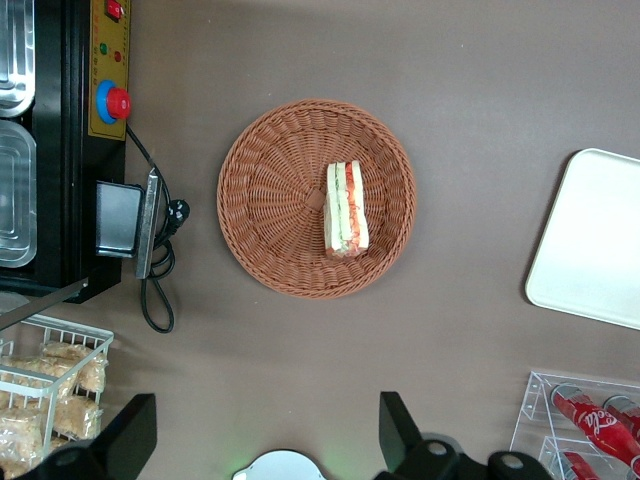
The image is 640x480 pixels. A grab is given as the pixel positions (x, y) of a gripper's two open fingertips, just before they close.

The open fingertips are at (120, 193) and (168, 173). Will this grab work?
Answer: No

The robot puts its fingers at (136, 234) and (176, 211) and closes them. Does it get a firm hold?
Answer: Yes

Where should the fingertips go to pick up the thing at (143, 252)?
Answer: [[135, 218], [175, 228]]

